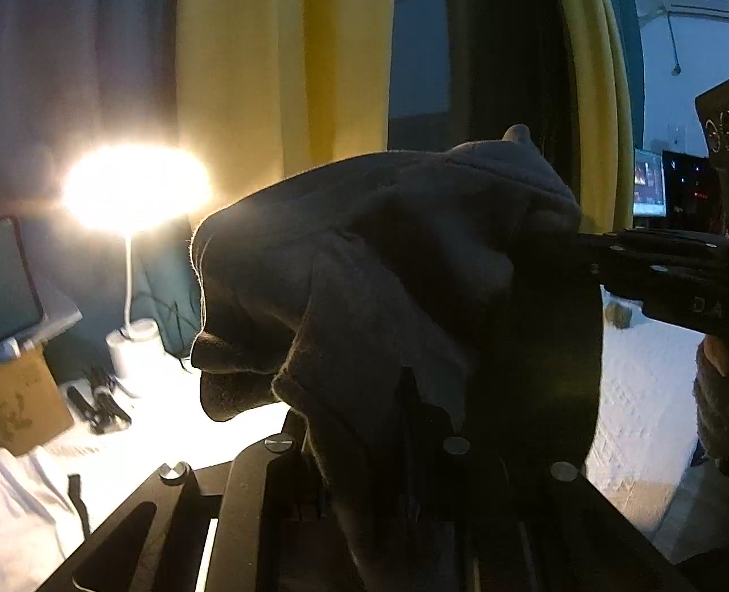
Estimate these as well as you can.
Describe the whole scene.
A dark grey piece of fabric is held up in front of the camera, with black gripper parts below it and another black device at the right. Behind it are a glowing white lamp on a white surface, a cardboard box and yellow and dark curtains. A lit screen is visible in the background on the right.
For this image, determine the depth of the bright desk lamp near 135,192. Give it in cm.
30.1 centimetres
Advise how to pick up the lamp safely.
Hold it by its base.
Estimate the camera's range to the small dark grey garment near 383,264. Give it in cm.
10.4 centimetres
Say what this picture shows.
A dark grey cloth item is being held by black robotic grippers in a dim room with a bright lamp and yellow curtains.
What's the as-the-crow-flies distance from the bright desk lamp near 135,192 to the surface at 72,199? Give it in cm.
12.5 centimetres
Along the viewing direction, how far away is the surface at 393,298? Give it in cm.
10.1 centimetres
